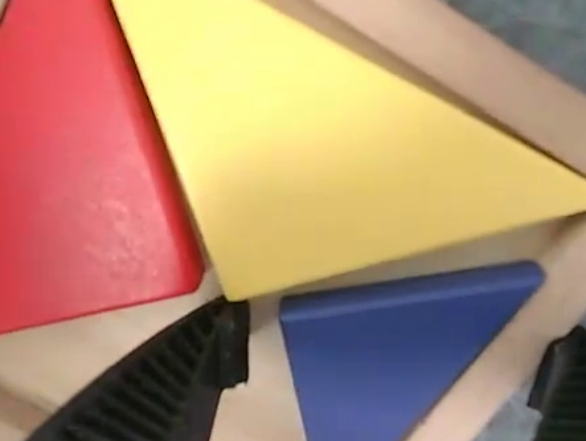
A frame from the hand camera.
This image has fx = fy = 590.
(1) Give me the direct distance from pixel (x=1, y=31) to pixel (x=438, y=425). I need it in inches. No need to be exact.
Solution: 4 in
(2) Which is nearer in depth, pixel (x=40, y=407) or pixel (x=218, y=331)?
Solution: pixel (x=218, y=331)
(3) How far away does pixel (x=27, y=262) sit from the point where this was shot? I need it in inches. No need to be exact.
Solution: 4 in
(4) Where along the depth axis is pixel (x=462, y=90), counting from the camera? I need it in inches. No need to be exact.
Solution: 4 in
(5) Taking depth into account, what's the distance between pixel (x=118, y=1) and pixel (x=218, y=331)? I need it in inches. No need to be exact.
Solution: 2 in
